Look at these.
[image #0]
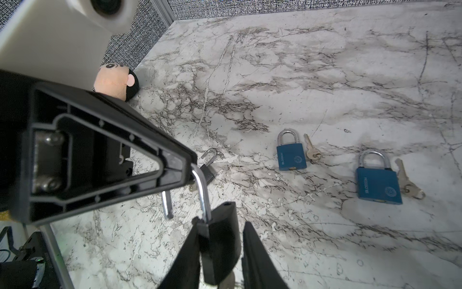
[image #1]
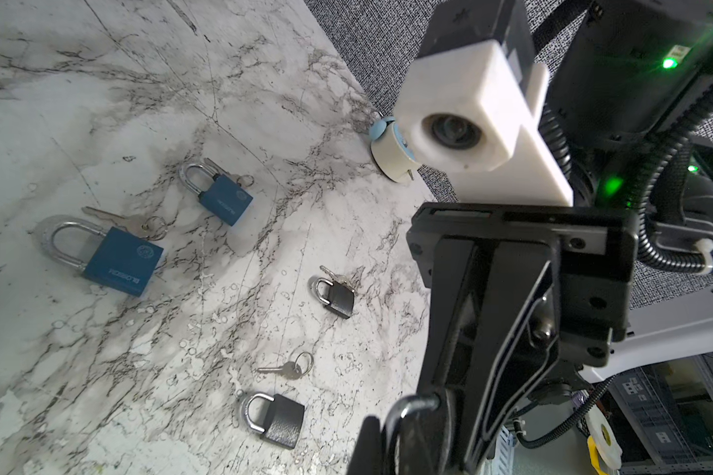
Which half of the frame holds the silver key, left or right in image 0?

Right.

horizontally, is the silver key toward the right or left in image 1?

Left.

